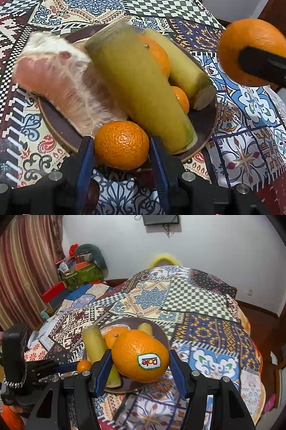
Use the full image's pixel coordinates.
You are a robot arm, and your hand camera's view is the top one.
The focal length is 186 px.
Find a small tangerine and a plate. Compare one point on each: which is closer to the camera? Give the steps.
Small tangerine: at (121, 144), depth ≈ 10.6 cm
Plate: at (208, 117), depth ≈ 17.7 cm
Depths: 10.6 < 17.7
Closer to the camera: small tangerine
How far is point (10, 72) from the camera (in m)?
0.164
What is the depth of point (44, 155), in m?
0.133
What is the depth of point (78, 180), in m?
0.075
